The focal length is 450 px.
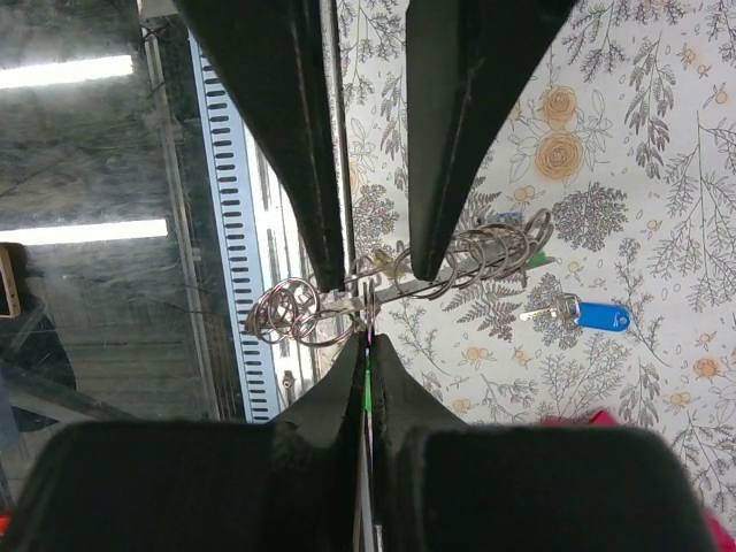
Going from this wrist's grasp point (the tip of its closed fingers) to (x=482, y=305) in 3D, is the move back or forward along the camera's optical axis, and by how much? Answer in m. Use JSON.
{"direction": "forward", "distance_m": 0.273}

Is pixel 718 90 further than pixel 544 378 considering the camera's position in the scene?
No

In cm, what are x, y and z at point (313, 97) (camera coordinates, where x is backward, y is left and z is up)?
(-7.7, 1.0, 3.2)

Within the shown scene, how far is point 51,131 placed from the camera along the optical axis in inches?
17.24

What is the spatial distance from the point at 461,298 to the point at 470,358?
62 millimetres

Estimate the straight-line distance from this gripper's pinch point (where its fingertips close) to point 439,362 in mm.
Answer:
309

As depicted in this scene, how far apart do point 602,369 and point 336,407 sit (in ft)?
1.350

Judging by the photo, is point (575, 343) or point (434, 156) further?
point (575, 343)

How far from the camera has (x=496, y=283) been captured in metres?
0.416

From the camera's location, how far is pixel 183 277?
0.459 m

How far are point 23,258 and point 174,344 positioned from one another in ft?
0.619

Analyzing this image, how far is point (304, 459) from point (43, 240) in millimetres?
556

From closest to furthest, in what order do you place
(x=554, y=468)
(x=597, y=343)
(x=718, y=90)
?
(x=554, y=468) → (x=718, y=90) → (x=597, y=343)

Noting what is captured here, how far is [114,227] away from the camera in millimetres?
455

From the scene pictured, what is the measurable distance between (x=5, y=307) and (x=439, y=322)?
0.467 metres

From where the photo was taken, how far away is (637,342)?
411 mm

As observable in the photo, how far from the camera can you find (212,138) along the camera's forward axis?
41.7 centimetres

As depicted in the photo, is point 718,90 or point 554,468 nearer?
point 554,468

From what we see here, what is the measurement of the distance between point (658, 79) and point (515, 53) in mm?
367

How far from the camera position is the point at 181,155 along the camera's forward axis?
0.426 meters

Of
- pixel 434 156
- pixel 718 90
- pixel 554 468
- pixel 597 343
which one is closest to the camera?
pixel 554 468

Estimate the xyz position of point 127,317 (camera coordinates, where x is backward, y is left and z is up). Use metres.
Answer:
(-0.482, 0.264, -0.040)

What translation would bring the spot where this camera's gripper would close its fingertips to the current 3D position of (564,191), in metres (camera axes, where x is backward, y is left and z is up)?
(-0.237, -0.166, 0.096)

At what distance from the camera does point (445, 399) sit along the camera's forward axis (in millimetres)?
454

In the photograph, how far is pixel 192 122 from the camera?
1.366ft

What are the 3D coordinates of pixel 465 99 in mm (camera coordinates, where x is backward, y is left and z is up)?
(-80, -17, 33)

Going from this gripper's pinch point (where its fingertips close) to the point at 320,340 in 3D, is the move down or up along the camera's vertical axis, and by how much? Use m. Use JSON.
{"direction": "down", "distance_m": 0.042}
